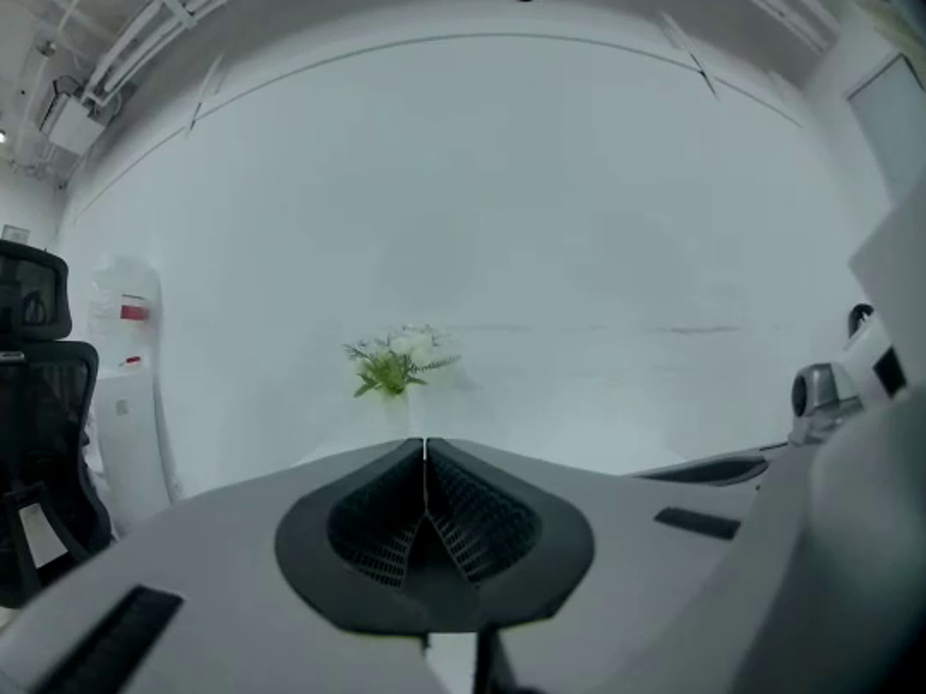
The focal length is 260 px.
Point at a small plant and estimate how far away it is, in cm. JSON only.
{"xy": [388, 364], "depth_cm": 45.1}
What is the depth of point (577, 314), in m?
0.547
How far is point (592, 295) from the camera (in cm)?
54.3
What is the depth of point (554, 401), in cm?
54.2
